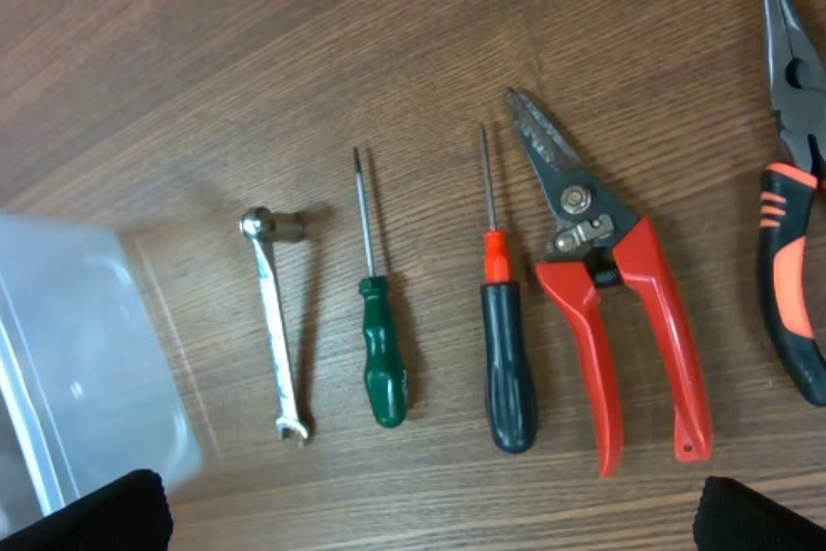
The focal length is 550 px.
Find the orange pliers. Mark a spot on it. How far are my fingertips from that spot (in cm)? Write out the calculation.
Where the fingertips would meet: at (430, 500), depth ~ 9.5 cm
Orange pliers: at (601, 251), depth ~ 23.0 cm
Forward = object depth - fingertip depth = 23.0 - 9.5 = 13.5 cm
Right of the fingertips ~ 7.2 cm
Down from the fingertips ~ -5.6 cm
Distance = sqrt(forward**2 + right**2 + down**2) = sqrt(13.5**2 + 7.2**2 + (-5.6)**2) = 16.3 cm
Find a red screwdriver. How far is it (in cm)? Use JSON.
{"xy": [509, 393], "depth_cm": 23.5}
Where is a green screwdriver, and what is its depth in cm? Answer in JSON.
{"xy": [386, 372], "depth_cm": 25.7}
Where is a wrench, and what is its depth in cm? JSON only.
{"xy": [266, 227], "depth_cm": 26.3}
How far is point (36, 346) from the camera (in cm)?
37.5
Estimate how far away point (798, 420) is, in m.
0.21
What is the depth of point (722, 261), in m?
0.22
